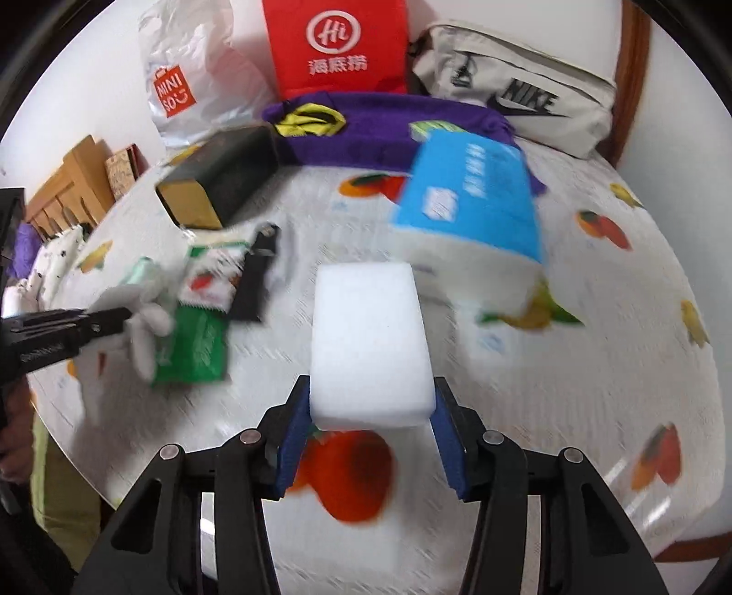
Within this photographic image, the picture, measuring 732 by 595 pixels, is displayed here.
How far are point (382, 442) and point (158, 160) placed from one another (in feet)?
2.054

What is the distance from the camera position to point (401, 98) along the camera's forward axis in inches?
13.95

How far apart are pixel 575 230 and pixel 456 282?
0.177 metres

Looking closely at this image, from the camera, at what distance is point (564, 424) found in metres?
0.130

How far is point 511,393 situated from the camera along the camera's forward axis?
14.4 cm

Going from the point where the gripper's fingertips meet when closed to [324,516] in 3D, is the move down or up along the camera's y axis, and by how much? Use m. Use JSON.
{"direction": "down", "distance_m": 0.067}

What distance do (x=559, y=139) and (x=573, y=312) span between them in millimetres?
356

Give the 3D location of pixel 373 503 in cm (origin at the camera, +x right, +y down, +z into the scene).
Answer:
(0.1, 9.6, 11.7)

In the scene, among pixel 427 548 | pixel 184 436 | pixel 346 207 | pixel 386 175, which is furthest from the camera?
pixel 386 175

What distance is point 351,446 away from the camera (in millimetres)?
134

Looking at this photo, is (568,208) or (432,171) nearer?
(432,171)

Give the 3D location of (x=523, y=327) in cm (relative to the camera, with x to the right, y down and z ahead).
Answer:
(10.0, 1.1, 16.7)

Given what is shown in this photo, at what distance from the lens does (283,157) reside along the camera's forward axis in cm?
28.2

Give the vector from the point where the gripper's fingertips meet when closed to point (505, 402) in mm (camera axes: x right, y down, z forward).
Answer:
(75, 15, 13)

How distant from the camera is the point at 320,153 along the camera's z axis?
0.270 m

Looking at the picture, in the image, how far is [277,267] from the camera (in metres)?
0.203

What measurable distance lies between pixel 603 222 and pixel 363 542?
37.2cm

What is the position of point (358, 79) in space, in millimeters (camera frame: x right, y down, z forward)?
(-23, -389, 355)

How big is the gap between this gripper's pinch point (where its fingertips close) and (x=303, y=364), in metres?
0.052

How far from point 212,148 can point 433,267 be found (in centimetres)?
24.6

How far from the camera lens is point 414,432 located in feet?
0.450

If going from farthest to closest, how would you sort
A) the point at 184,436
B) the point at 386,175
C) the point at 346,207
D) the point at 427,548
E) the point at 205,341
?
the point at 386,175
the point at 346,207
the point at 205,341
the point at 184,436
the point at 427,548

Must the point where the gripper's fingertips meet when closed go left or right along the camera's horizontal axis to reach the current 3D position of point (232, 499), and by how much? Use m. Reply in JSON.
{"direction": "left", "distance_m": 0.033}

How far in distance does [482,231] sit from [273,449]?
0.135 metres

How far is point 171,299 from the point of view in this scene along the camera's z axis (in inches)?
7.51

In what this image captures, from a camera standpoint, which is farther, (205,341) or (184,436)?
(205,341)

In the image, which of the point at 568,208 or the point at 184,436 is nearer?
the point at 184,436
